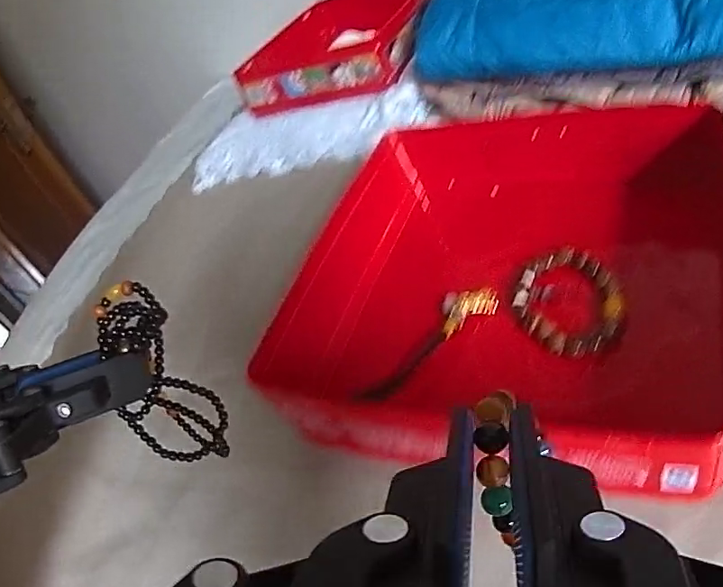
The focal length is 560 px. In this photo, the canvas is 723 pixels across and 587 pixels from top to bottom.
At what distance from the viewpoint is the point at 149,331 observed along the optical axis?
0.20 meters

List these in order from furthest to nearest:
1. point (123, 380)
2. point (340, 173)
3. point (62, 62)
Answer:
point (62, 62) → point (340, 173) → point (123, 380)

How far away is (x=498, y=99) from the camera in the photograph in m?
0.47

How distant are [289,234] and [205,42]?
679mm

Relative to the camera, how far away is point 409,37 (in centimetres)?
58.6

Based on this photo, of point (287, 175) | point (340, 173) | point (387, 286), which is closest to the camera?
point (387, 286)

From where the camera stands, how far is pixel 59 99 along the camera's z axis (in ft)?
4.43

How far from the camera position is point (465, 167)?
41.2 cm

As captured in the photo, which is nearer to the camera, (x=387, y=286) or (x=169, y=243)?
(x=387, y=286)

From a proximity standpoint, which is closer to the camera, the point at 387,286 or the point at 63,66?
the point at 387,286

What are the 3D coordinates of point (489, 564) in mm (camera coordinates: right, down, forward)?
(55, 131, 238)

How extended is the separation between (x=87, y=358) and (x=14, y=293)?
3.82m

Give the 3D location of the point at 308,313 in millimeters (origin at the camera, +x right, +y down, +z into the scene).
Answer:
(-33, 12, 349)

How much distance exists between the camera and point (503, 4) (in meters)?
0.43

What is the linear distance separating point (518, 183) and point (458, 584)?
364mm

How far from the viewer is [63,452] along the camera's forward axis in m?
0.46

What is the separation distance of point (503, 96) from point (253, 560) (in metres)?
0.42

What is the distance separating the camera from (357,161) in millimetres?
540

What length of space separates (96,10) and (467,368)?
118.8 centimetres

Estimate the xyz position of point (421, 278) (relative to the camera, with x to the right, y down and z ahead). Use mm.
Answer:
(42, -11, 389)

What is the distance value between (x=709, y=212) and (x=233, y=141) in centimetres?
53.5

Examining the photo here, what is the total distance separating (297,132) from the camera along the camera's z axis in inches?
23.20

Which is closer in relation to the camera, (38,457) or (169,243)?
(38,457)
